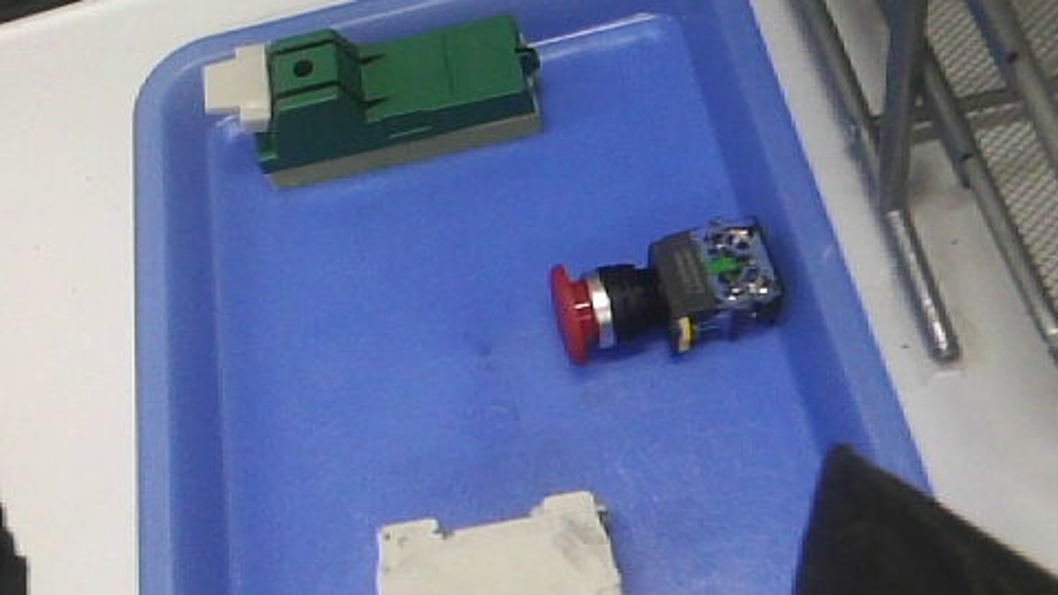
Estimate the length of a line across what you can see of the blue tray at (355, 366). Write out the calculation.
Real size ≈ 25.5 cm
Edges: (140, 459), (871, 342)
Size in pixels = sqrt((871 - 140)^2 + (459 - 342)^2) = 740 px
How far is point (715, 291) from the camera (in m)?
0.37
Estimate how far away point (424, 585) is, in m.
0.34
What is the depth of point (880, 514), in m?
0.09
